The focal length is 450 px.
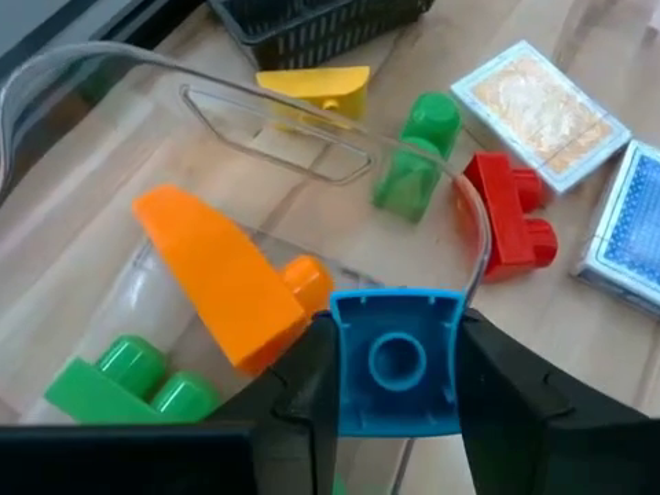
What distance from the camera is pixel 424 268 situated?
240 millimetres

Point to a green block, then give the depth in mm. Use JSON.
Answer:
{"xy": [132, 378], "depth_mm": 197}

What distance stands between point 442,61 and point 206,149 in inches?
6.44

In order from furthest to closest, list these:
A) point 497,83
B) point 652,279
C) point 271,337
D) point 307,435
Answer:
point 497,83 → point 652,279 → point 271,337 → point 307,435

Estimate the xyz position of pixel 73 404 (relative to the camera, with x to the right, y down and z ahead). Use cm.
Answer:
(-10.6, 6.5, 18.9)

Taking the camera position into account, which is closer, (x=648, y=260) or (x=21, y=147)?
(x=648, y=260)

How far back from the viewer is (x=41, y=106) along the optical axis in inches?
10.48

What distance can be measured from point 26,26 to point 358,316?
1.081ft

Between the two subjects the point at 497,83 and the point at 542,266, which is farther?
the point at 497,83

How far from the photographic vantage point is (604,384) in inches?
8.50

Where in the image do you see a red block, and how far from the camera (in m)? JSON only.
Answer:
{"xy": [505, 213], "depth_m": 0.217}

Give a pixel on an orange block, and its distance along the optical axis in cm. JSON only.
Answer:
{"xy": [217, 281], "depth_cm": 20.4}

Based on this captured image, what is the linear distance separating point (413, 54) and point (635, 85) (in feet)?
0.50

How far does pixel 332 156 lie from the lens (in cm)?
26.7

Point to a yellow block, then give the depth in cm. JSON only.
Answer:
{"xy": [318, 90], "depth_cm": 24.5}

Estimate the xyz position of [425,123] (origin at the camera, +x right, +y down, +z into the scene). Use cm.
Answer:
(5.1, -6.6, 23.3)

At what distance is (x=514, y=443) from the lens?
2.55 inches

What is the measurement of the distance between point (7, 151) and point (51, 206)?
0.04m

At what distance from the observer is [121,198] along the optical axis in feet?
0.84

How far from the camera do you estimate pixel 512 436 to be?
6.5 centimetres

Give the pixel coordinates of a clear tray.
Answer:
(63, 316)

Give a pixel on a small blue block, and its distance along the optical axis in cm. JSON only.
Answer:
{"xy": [392, 360], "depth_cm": 9.8}

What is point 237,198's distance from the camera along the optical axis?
25.7 cm
